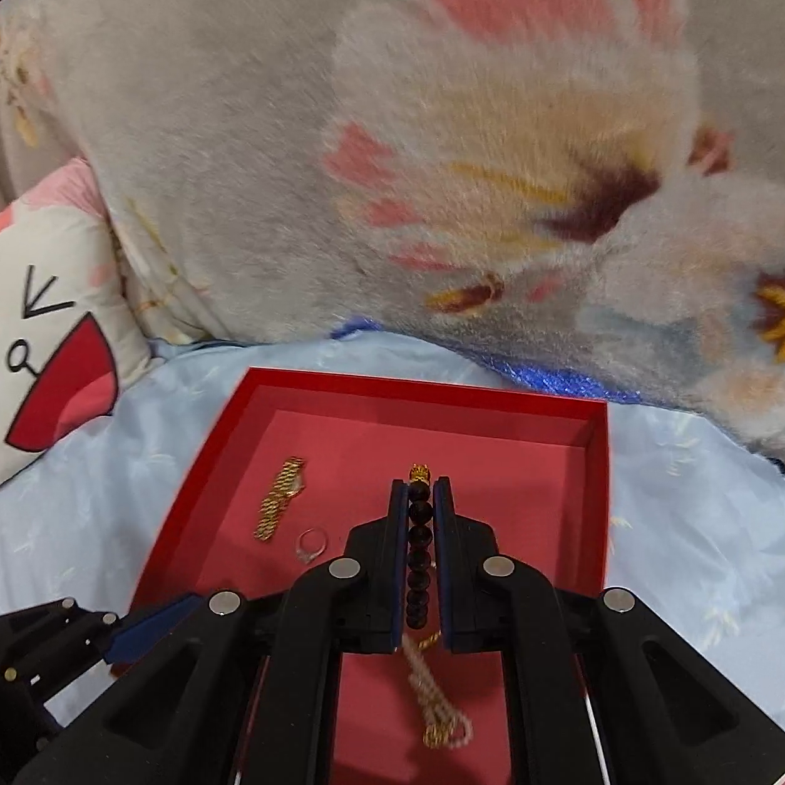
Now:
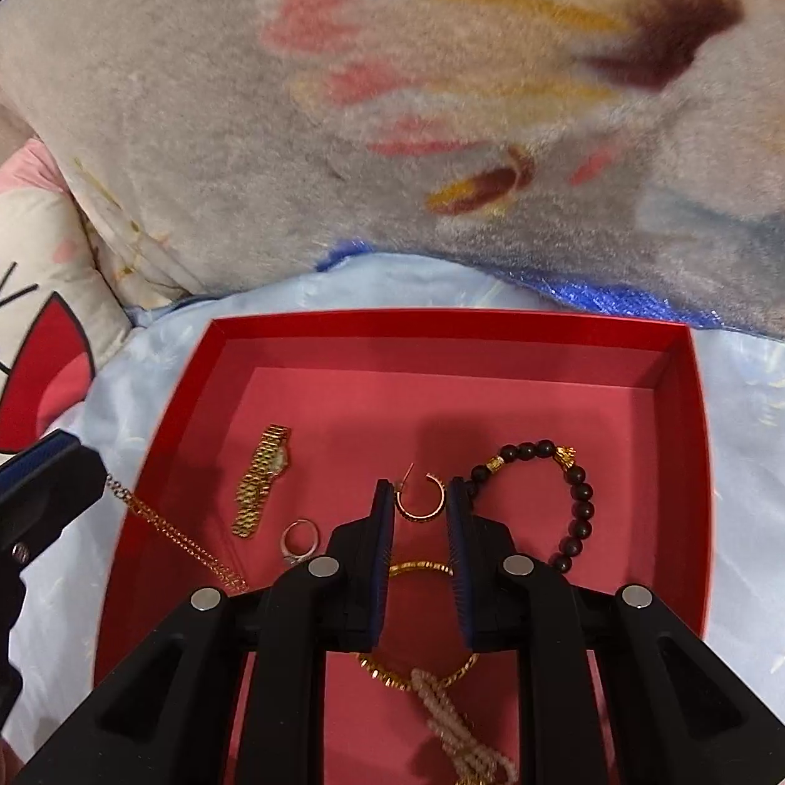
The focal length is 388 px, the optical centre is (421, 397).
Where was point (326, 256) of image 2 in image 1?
[341, 326]
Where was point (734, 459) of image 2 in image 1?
[646, 501]
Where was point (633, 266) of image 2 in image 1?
[574, 356]
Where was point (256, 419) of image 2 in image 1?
[277, 450]
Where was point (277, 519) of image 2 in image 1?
[293, 529]
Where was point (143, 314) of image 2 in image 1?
[166, 347]
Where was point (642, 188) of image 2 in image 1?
[579, 304]
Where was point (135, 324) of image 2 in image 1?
[156, 354]
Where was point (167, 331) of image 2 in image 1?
[194, 367]
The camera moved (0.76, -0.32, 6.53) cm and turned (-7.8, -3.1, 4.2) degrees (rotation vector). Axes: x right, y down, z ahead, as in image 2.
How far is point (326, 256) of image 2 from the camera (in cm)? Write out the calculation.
Match in image 1: (341, 326)
Lens distortion: too large to triangulate
Estimated depth ≈ 23.2 cm
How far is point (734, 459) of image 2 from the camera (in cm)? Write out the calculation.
Match in image 1: (646, 501)
Lens distortion: too large to triangulate
Estimated depth ≈ 12.6 cm
